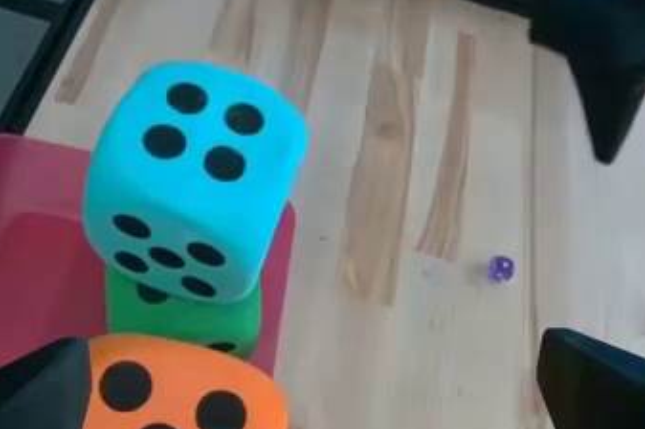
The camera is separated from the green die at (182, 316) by 30.3 centimetres.
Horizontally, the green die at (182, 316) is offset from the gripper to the left.
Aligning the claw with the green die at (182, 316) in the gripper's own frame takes 5.3 centimetres to the left and 7.5 centimetres down.
